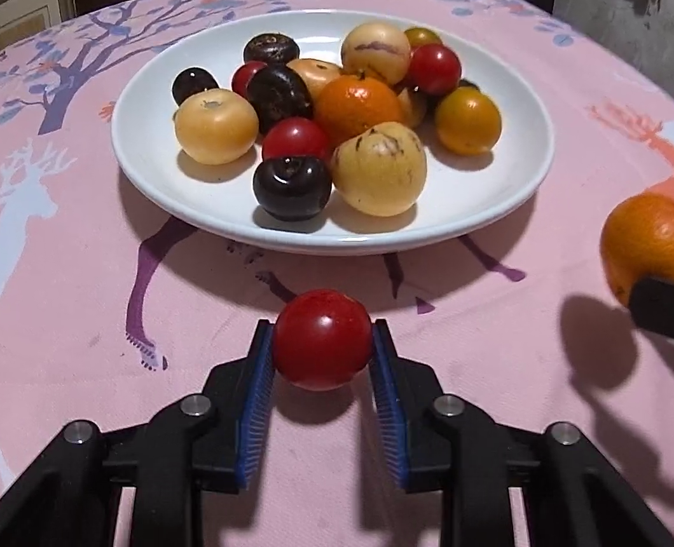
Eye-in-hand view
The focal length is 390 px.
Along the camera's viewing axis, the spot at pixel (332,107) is 0.173 m out.
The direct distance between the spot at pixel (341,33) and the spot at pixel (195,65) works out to 0.124 m.
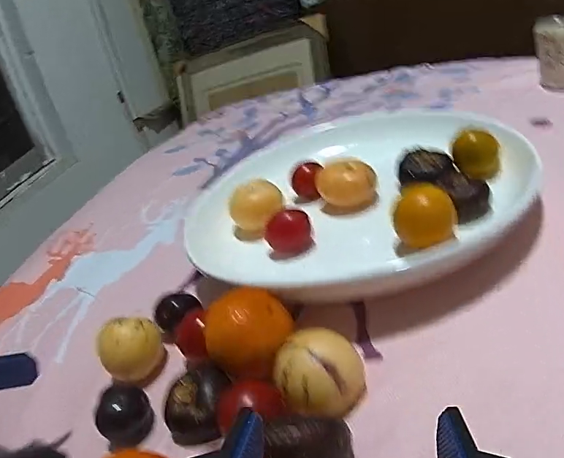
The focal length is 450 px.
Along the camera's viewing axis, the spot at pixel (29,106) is 1.391 m out.
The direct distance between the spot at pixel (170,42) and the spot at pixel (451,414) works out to 1.948 m.
